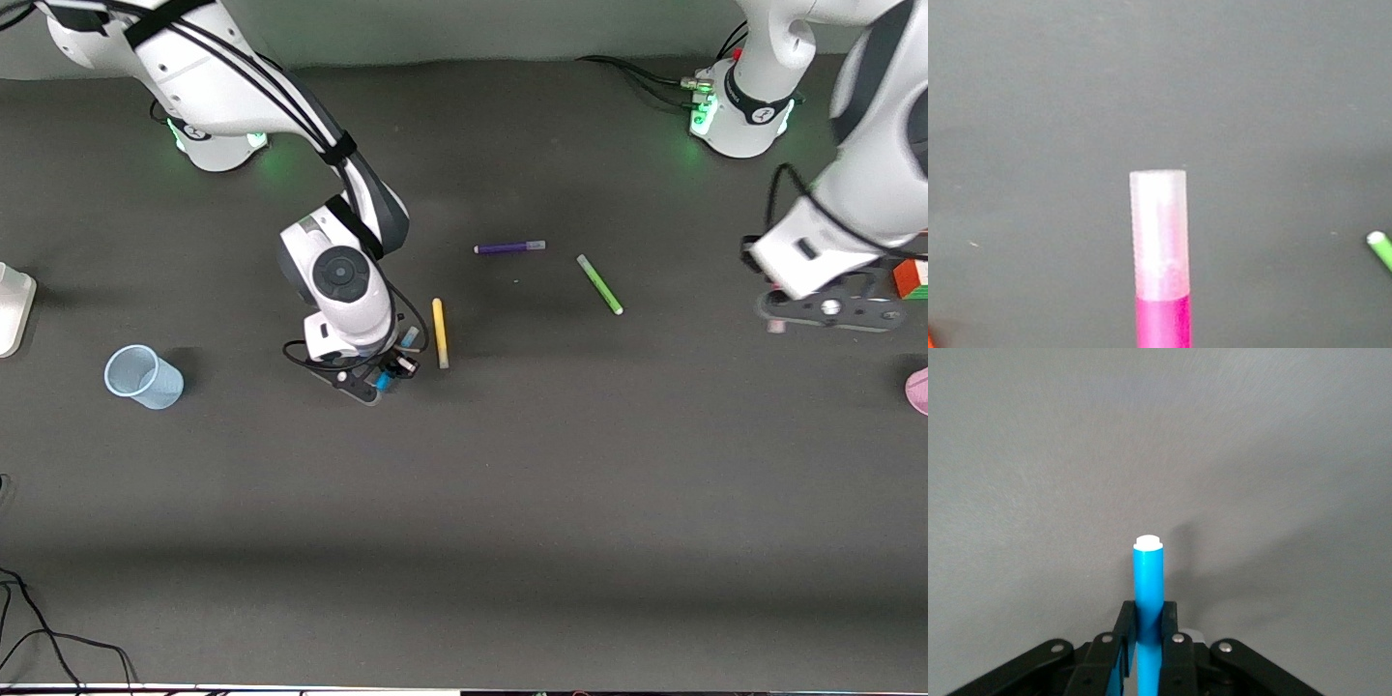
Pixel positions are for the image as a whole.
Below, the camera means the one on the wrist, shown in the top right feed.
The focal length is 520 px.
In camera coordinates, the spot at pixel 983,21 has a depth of 49 cm.
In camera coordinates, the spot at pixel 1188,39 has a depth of 47 cm.
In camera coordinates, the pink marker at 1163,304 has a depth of 14 cm.
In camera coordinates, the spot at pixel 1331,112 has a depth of 46 cm.
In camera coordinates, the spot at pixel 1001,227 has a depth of 55 cm.
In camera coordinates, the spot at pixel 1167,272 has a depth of 14 cm.
